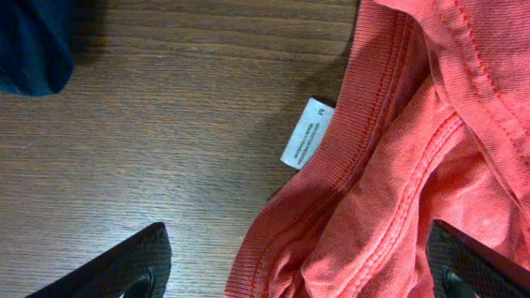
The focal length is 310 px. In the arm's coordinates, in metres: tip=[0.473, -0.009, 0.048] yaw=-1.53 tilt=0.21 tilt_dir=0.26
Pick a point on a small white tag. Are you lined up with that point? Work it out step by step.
Small white tag: at (302, 144)
Where the gripper would land: (304, 179)
Offset right in the picture ≈ 0.000 m
Offset up in the picture ≈ 0.014 m
Picture right, in the arm's axes = (cos(yaw), sin(yaw)) = (cos(-1.53), sin(-1.53)) = (0.041, -0.999)
Picture up, in the arm's axes = (-sin(yaw), cos(yaw)) = (0.999, 0.041)
Move = offset right · picture right + offset up · picture up = 0.000 · (0.041, -0.999) + 0.014 · (0.999, 0.041) = (0.014, 0.001) m
New position = tip + move = (0.473, -0.009) + (0.014, 0.001) = (0.487, -0.008) m
Distance to move = √(0.014² + 0.001²) = 0.014 m
Lined up (within 0.02 m)? 0.014 < 0.02, so yes
